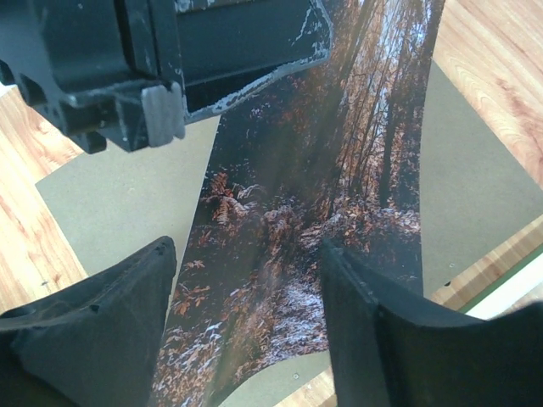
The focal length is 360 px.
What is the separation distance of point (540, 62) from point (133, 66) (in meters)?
0.438

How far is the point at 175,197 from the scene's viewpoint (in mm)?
352

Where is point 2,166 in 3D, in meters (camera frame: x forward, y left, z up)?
(0.392, 0.301, 0.041)

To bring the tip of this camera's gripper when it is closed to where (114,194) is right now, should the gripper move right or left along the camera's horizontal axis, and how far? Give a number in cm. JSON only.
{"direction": "left", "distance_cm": 14.3}

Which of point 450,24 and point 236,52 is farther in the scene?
point 450,24

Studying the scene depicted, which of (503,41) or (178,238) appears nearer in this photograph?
(178,238)

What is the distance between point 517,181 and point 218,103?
361 millimetres

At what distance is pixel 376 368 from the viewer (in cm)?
6.8

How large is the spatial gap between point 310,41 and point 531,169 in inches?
13.31

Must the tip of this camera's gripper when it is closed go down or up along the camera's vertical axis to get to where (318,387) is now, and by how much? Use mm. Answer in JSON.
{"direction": "down", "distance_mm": 153}

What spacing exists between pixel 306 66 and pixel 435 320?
8.9 cm

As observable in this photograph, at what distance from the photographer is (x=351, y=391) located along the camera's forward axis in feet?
0.285

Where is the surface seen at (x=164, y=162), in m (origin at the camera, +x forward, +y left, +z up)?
(0.356, 0.106, 0.041)

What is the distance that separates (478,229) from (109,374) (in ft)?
1.166

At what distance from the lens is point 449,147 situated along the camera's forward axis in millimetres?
361

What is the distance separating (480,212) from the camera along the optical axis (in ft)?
1.150

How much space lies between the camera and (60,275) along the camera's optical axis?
1.219ft

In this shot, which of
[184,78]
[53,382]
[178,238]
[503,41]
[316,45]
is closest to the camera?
[53,382]

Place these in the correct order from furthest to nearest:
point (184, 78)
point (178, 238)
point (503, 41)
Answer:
point (503, 41) → point (178, 238) → point (184, 78)

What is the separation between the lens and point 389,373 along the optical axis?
0.205 ft

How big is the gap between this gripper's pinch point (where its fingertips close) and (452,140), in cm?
29.5

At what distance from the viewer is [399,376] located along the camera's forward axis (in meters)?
0.060

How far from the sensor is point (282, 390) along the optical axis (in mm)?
331

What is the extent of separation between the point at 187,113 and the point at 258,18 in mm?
35

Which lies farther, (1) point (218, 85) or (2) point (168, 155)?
(2) point (168, 155)

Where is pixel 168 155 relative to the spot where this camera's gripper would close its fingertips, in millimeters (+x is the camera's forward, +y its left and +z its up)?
(208, 91, 65)

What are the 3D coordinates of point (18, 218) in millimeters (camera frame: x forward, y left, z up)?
(383, 276, -16)
